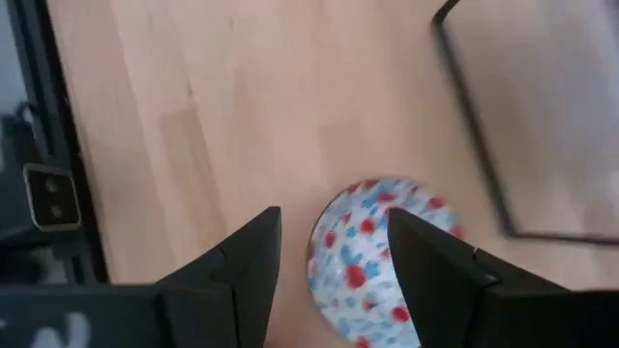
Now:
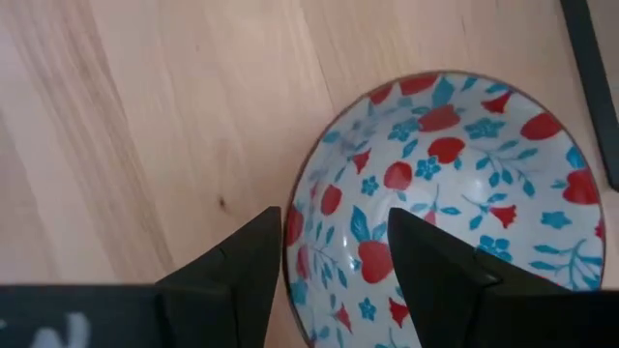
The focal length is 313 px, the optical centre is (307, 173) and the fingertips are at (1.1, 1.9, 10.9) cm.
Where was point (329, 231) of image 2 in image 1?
[329, 257]
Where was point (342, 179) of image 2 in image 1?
[336, 228]
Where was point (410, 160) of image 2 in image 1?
[374, 218]
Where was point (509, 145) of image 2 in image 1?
[423, 211]
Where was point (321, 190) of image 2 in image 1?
[325, 234]
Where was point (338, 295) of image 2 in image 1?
[333, 293]
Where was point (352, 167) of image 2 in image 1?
[341, 222]
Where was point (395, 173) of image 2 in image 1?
[366, 225]
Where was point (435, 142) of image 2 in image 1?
[387, 208]
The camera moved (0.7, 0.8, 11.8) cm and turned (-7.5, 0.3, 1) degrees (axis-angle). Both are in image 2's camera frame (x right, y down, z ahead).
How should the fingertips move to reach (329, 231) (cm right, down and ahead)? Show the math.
Same point in image 1: (329, 257)
Lens distortion: small
Corrected for the turn = (329, 257) rotated by (7.5, -0.3, -1) degrees = (328, 214)
Shift in y = 214 − 231 = -17 px
Pixels from centre = 214 − 173 = 41 px
Depth = (focal length × move down − pixels from centre × move ahead) ÷ shift = (313 × 0.8 − 41 × 11.8) ÷ (-17) = (250.4 − 483.8) ÷ (-17) = -233.4 ÷ (-17) = 13.7 cm
Right of the camera = (x − centre x) × depth ÷ focal length = (329 − 307) × 13.7 ÷ 313 = 1.0 cm
Down from the camera = (y − centre y) × depth ÷ focal length = (231 − 173) × 13.7 ÷ 313 = 2.5 cm
Offset = (right, down, depth) − fingertips = (1.0, 2.5, 13.7) − (1.1, 1.9, 10.9) = (-0.1, 0.6, 2.8) cm
If I closed now, would that point be between the fingertips? no
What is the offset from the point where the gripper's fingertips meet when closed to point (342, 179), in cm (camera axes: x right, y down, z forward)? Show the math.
Same point in image 1: (336, 228)
Lens distortion: small
Corrected for the turn = (336, 228) rotated by (7.5, -0.3, -1) degrees = (335, 186)
Shift in x = 335 − 342 = -7 px, too small to triangulate
Depth ≈ 13.9 cm
Right of the camera = (x − centre x) × depth ÷ focal length = (342 − 307) × 13.9 ÷ 313 = 1.6 cm
Down from the camera = (y − centre y) × depth ÷ focal length = (179 − 173) × 13.9 ÷ 313 = 0.3 cm
Offset = (right, down, depth) − fingertips = (1.6, 0.3, 13.9) − (1.1, 1.9, 10.9) = (0.5, -1.6, 3.0) cm
If I closed now, would that point be between the fingertips? no
